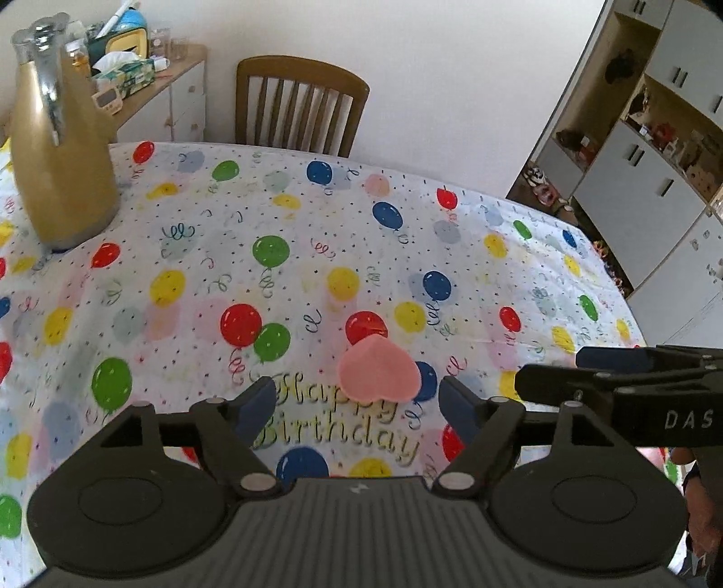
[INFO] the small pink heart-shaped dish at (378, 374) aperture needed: 7.7 cm
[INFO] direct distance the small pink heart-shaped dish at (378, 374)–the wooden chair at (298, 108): 104.3 cm
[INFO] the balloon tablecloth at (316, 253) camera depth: 39.9 cm
